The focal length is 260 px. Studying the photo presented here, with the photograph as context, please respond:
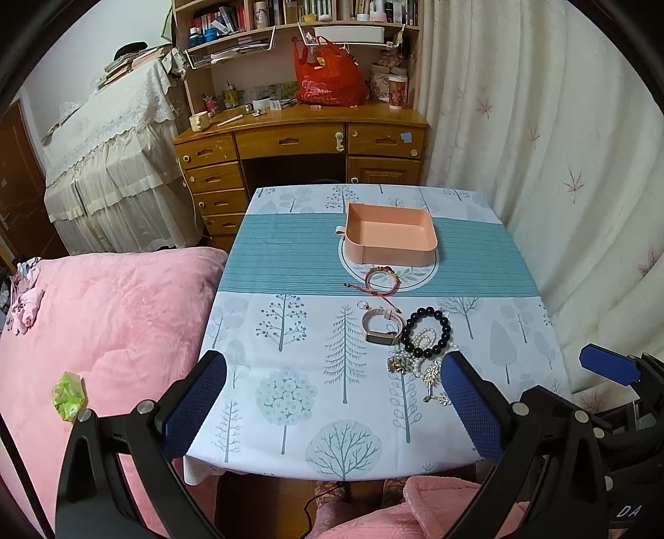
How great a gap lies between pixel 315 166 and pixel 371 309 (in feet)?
3.726

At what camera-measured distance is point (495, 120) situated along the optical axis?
50.2cm

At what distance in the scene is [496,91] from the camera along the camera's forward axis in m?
0.439

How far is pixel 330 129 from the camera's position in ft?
3.028

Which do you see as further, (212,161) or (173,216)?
(173,216)

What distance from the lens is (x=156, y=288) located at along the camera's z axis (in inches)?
24.51

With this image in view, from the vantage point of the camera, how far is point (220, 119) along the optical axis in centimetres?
101.6

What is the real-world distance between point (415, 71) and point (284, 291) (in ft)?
4.036

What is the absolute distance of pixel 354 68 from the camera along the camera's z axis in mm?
847

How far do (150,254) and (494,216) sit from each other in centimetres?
107.1

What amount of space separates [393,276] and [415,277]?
1.69 inches

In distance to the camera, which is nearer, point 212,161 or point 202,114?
point 202,114

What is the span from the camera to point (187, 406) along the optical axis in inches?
2.91

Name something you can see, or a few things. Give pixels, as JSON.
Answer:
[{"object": "pearl string", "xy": [417, 367]}, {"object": "red cord bracelet", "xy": [380, 284]}, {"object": "cream curtain", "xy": [560, 166]}, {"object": "black bead bracelet", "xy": [428, 332]}, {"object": "pink quilted bed", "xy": [104, 332]}, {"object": "small ring", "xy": [363, 305]}]

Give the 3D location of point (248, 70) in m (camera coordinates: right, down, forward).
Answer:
(-0.482, -1.239, 1.059)

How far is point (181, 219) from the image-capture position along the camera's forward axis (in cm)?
123.4

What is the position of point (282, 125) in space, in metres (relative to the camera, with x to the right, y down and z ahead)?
(-0.202, -0.651, 0.916)

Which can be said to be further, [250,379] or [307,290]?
[307,290]
